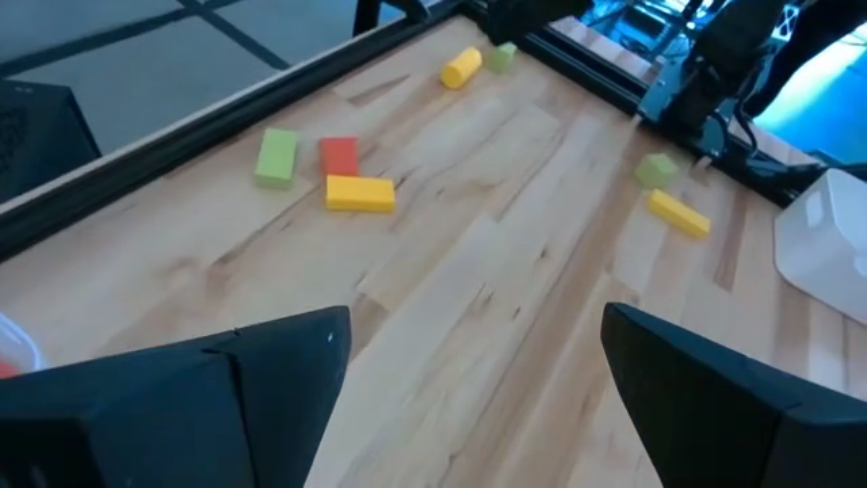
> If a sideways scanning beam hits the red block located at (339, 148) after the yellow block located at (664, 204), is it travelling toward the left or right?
left
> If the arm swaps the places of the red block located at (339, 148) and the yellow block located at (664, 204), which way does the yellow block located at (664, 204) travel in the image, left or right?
left
